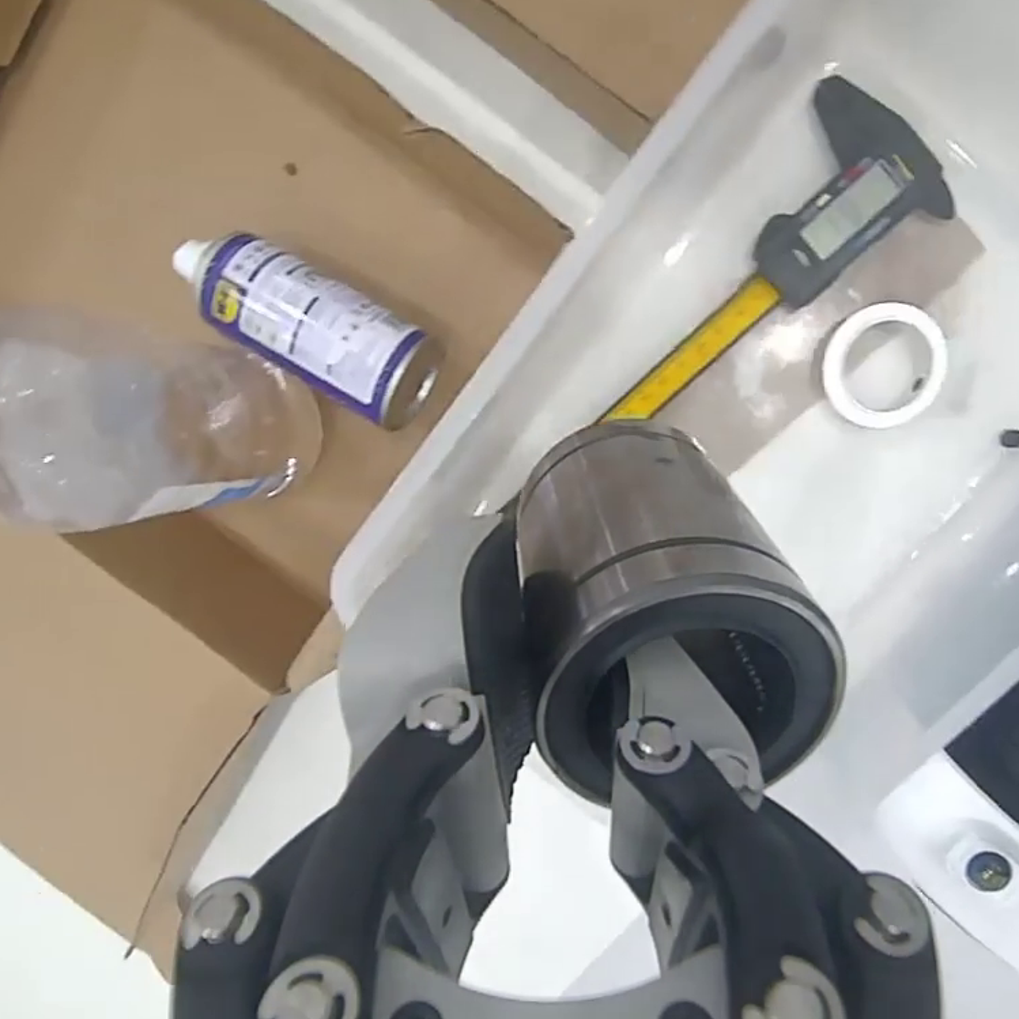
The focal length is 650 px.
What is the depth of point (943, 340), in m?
0.26
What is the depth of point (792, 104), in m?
0.25
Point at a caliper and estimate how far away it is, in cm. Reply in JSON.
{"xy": [848, 215], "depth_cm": 24.7}
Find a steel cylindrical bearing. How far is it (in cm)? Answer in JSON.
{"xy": [665, 603], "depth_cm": 10.7}
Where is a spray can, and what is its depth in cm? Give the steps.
Pixel: (306, 324)
Opposite edges: (277, 365), (330, 276)
Size in pixels = √((330 - 277)² + (365 - 276)²) = 104 px
True size ≈ 4.2 cm
Depth = focal length · true size / size in pixels = 650 · 4.2 / 104 = 26.2 cm
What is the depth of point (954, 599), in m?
0.29
